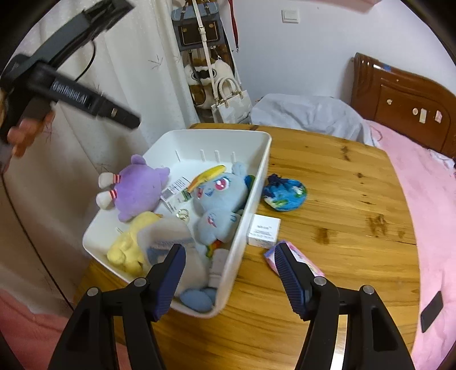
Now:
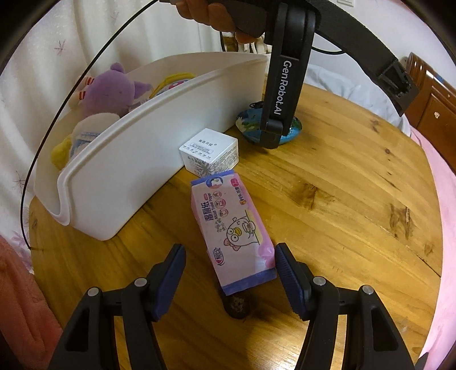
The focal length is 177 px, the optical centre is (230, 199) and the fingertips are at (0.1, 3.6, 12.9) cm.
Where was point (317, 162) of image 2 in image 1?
[321, 210]
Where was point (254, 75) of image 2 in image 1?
[268, 158]
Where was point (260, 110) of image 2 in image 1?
[283, 189]
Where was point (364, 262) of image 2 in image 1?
[363, 259]
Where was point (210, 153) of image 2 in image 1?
[271, 235]
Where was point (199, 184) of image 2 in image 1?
[271, 254]
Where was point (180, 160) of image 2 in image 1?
[245, 241]
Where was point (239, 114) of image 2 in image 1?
[263, 193]
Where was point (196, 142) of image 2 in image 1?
[257, 228]
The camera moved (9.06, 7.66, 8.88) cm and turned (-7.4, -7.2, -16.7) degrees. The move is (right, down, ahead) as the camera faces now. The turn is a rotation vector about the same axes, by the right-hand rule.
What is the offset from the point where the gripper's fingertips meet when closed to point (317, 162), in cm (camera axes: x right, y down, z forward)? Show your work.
In image 1: (321, 210)
Lens distortion: too large to triangulate
Estimated depth ~ 17.5 cm
Right of the camera ~ 9.6 cm
Down from the camera ~ -4.1 cm
From the fingertips = (right, down, depth) - fingertips = (9.6, -4.1, 17.5) - (0.1, 3.6, 12.9) = (9.5, -7.7, 4.6) cm
Between the fingers? no
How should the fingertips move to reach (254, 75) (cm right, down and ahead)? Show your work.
In image 1: (268, 158)
Lens distortion: too large to triangulate
Estimated depth ~ 18.1 cm
Right of the camera ~ 3.0 cm
Down from the camera ~ -15.7 cm
From the fingertips = (right, down, depth) - fingertips = (3.0, -15.7, 18.1) - (0.1, 3.6, 12.9) = (2.9, -19.3, 5.2) cm
Between the fingers? no
